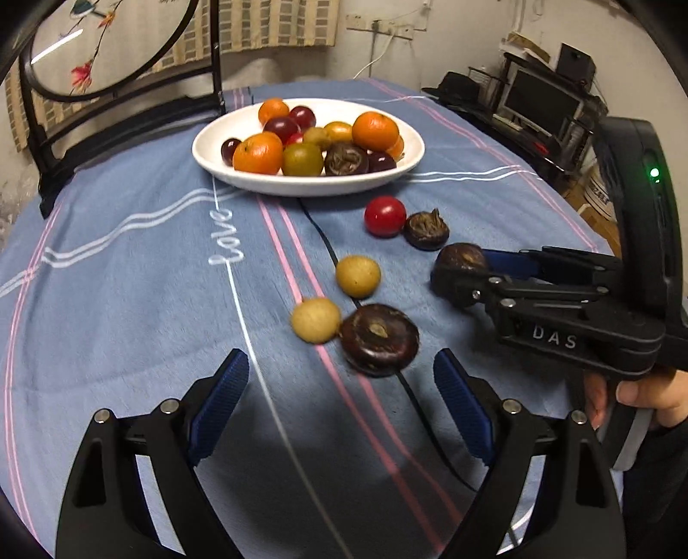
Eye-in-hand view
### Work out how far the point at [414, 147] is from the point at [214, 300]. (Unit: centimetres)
25.1

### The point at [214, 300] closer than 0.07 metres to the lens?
no

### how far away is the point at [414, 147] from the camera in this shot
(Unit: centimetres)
25.8

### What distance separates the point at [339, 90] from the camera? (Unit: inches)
18.9

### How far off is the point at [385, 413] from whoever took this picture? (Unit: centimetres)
12.2

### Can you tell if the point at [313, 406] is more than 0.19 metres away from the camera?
no

